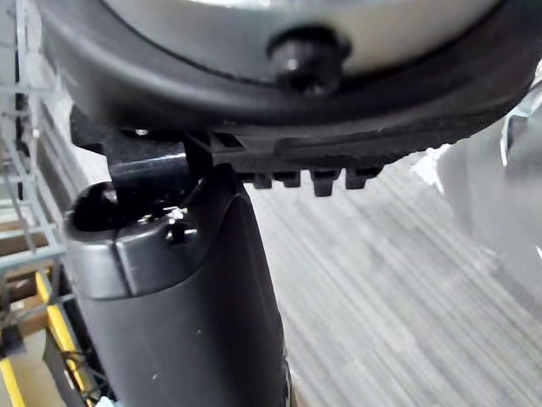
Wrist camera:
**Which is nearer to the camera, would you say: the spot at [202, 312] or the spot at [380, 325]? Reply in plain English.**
The spot at [202, 312].

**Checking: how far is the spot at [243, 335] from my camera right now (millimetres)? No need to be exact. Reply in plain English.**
Somewhere near 67 mm.

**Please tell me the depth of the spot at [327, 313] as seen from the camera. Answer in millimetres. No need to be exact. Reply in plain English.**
Maybe 913 mm.

